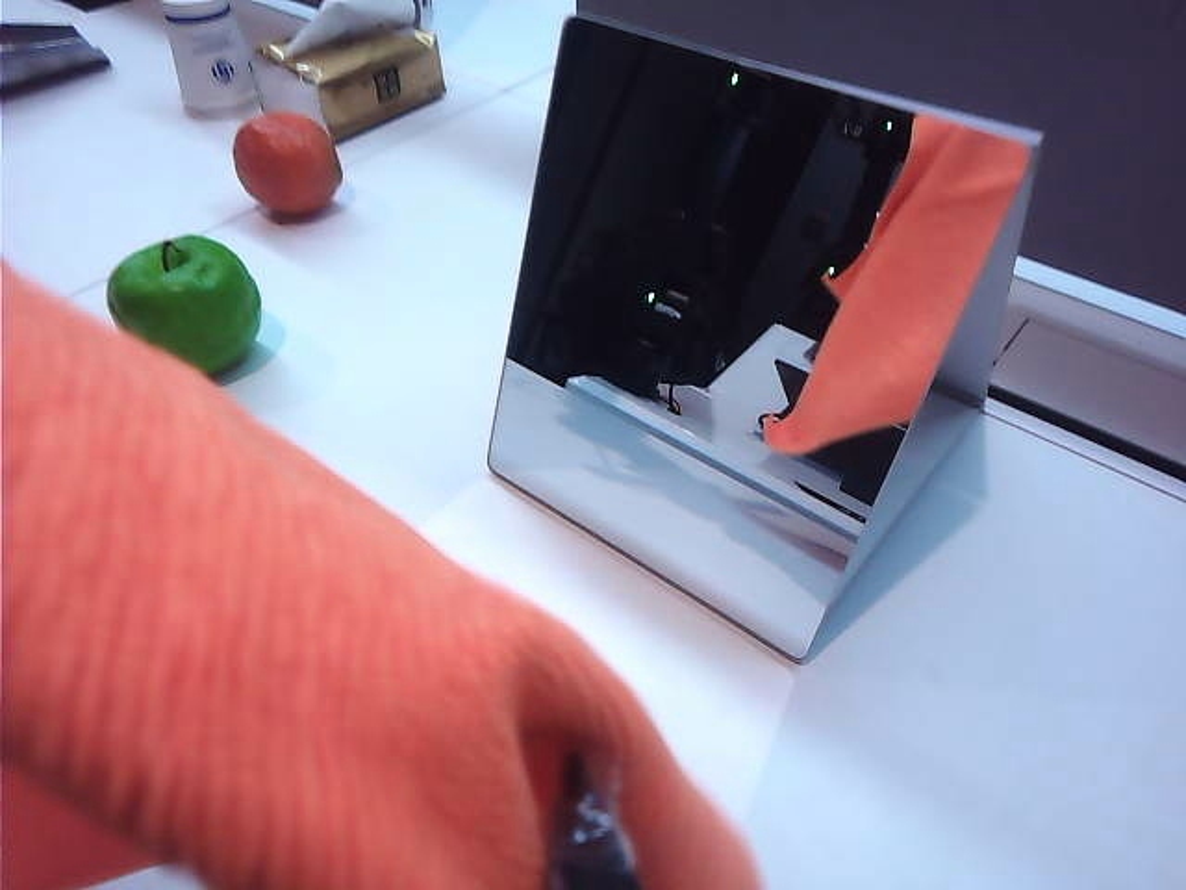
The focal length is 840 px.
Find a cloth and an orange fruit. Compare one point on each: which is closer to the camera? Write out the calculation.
Cloth: at (903, 295), depth ≈ 29.9 cm
Orange fruit: at (286, 156), depth ≈ 59.9 cm
Compare the depths: 29.9 < 59.9
Answer: cloth
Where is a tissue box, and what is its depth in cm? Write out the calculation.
Position in the image: (360, 82)
Opposite edges: (262, 96), (441, 76)
Span in the image = √((441 − 262)² + (96 − 76)²) = 180 px
True span ≈ 15.8 cm
Depth = focal length × true span ÷ span in the image = 840 × 15.8 ÷ 180 = 73.7 cm
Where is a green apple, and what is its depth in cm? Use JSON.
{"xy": [182, 295], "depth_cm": 46.7}
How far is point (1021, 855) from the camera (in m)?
0.321
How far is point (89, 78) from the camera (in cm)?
82.8
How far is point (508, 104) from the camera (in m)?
0.790
